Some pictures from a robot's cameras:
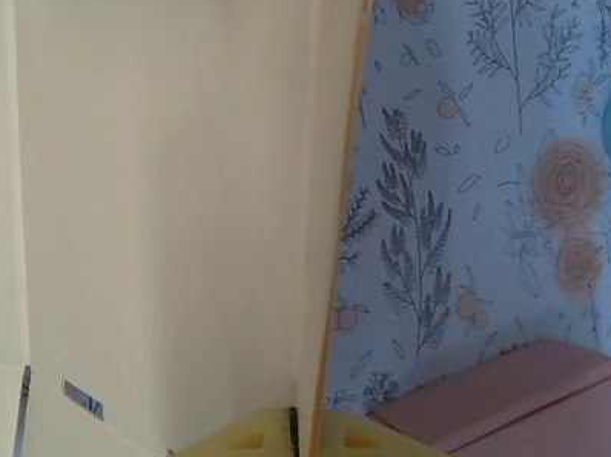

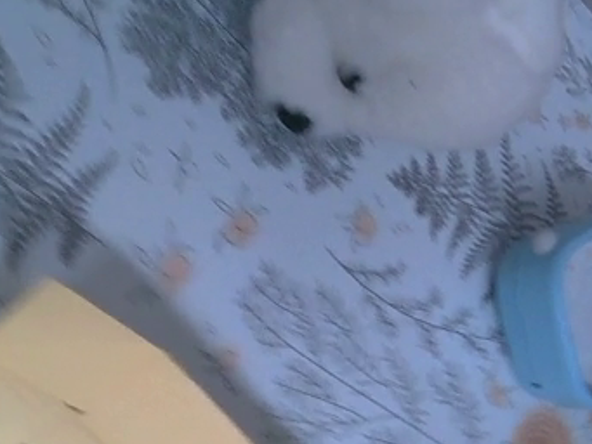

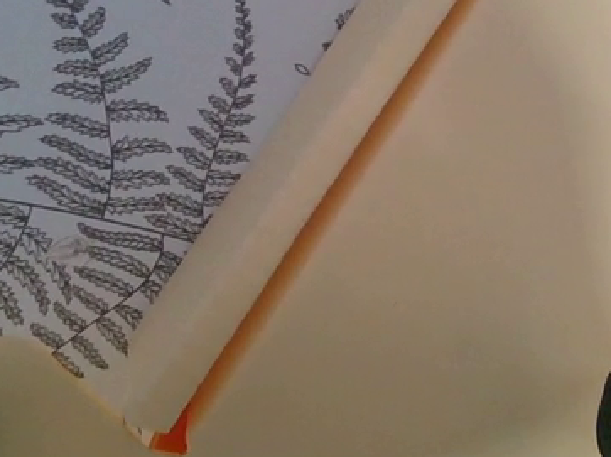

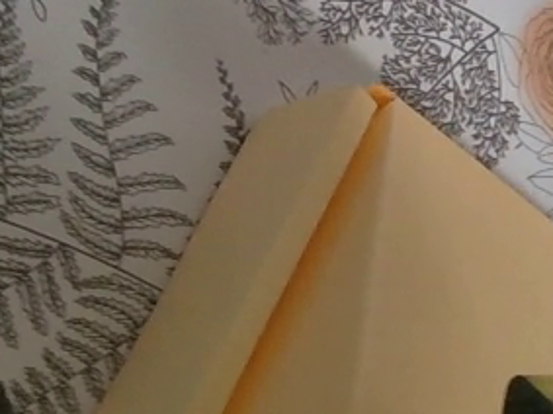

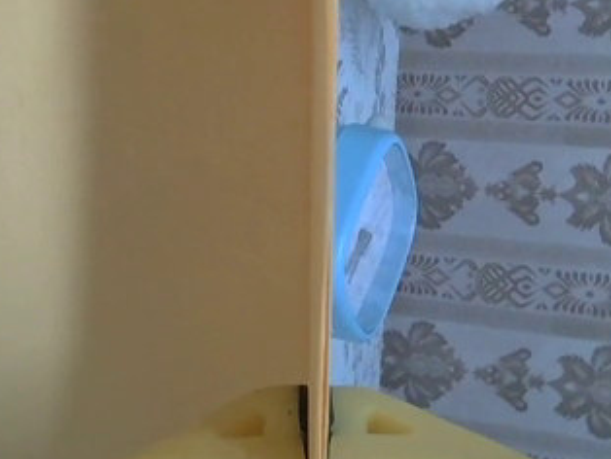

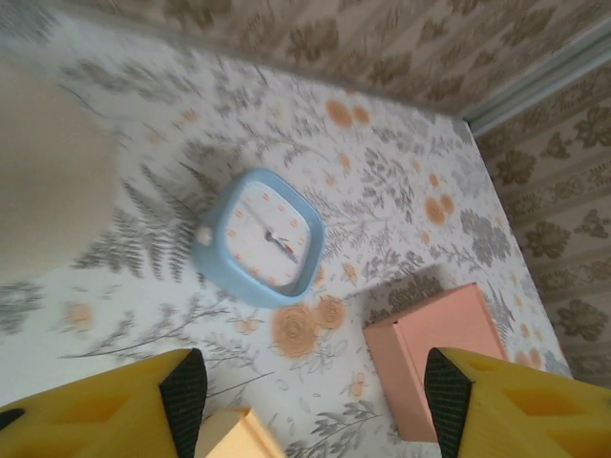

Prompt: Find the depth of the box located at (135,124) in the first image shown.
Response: 133 millimeters

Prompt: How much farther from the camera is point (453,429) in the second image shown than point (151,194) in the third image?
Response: 191 millimeters

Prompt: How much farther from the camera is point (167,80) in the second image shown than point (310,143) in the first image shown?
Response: 193 millimeters

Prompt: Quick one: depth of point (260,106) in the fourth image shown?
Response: 173 millimeters

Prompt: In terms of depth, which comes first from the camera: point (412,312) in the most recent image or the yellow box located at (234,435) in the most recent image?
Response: The yellow box located at (234,435) in the most recent image

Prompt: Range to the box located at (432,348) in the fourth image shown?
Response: 131 millimeters

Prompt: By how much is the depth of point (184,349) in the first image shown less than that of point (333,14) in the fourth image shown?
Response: 53 millimeters

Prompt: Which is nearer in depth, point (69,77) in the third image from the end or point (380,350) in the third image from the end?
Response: Point (380,350) in the third image from the end

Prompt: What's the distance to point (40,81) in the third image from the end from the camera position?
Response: 148 millimeters

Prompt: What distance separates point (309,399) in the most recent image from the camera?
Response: 289 millimeters

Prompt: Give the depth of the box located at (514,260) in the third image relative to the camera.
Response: 119 millimeters

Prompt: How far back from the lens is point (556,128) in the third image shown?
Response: 116 millimeters

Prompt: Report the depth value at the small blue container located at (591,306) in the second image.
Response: 331 millimeters

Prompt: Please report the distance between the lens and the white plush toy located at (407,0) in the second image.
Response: 233 millimeters

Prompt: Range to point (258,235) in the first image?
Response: 109 millimeters

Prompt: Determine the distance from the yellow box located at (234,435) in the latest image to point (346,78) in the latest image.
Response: 450 millimeters

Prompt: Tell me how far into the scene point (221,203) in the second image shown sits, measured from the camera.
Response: 287 millimeters

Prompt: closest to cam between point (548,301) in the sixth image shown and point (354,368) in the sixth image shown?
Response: Point (354,368) in the sixth image shown

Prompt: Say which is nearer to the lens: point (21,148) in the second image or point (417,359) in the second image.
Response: Point (21,148) in the second image

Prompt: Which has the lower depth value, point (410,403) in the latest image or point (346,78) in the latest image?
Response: Point (410,403) in the latest image

